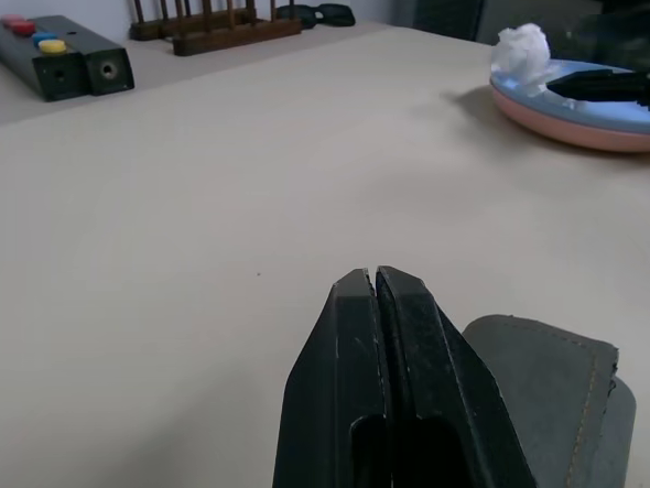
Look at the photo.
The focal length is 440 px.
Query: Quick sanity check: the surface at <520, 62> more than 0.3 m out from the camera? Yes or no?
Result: yes
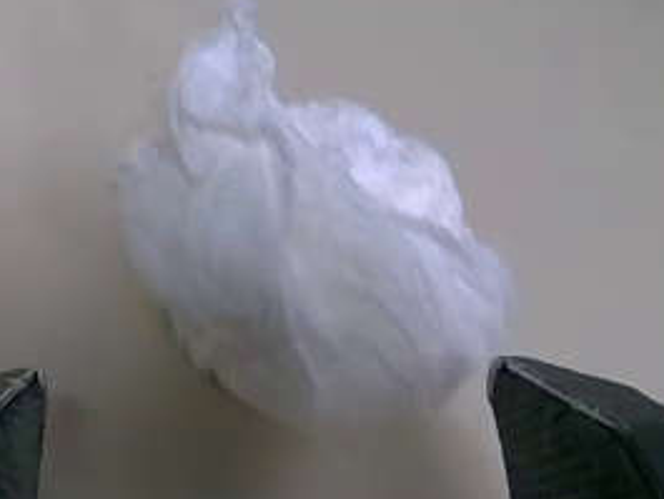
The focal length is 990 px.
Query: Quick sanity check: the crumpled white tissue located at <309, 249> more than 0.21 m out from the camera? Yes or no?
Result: no
